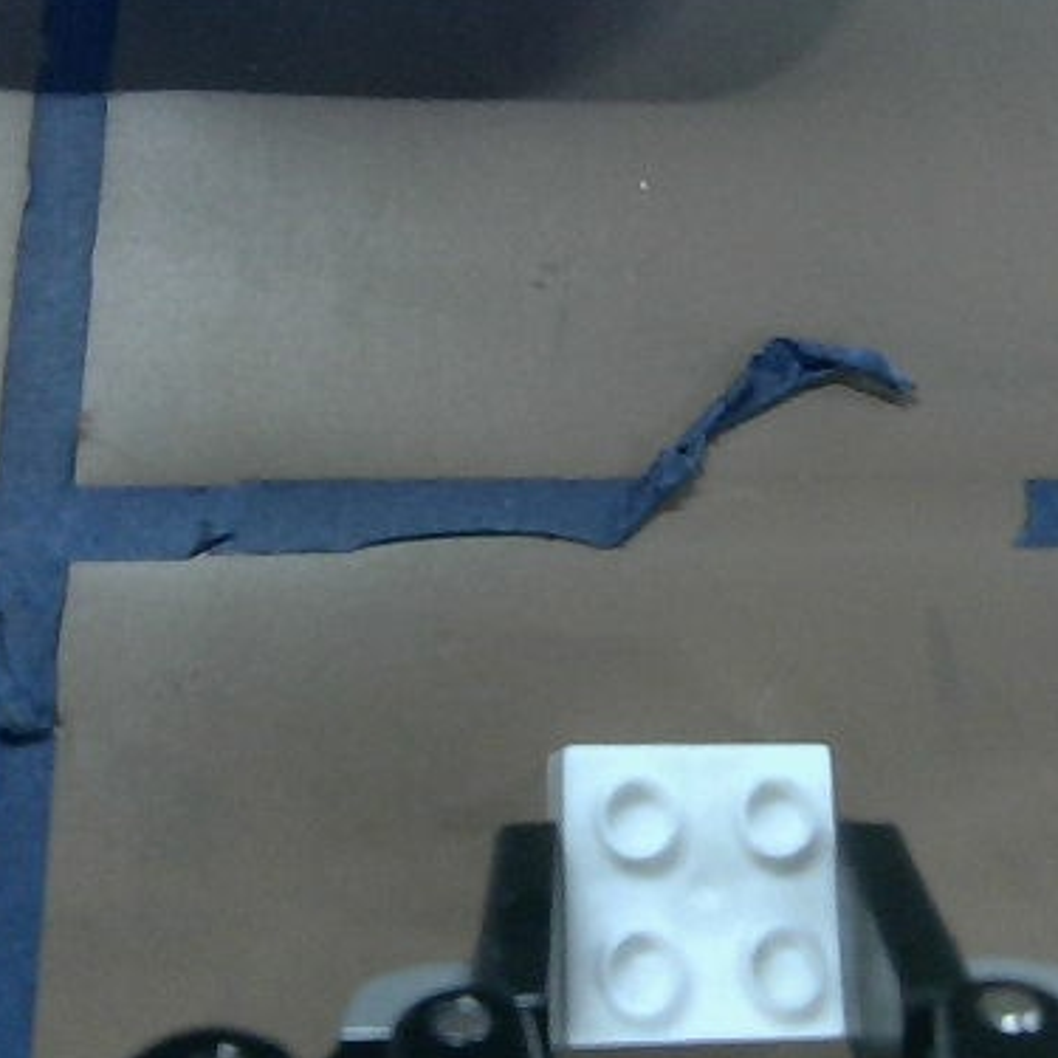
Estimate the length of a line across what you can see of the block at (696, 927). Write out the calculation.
Actual size ≈ 3.1 cm
Edges: (695, 744), (698, 1041)
Apparent size = √((698 - 695)² + (1041 - 744)²) = 297 px
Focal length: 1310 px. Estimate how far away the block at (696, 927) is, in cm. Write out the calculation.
Depth = focal length · actual size / apparent size = 1310 · 3.1 / 297 = 13.7 cm
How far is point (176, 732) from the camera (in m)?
0.164
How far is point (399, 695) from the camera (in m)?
0.169
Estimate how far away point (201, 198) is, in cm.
18.6
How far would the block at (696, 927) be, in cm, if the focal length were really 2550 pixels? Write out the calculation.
Depth = focal length · actual size / apparent size = 2550 · 3.1 / 297 = 26.6 cm
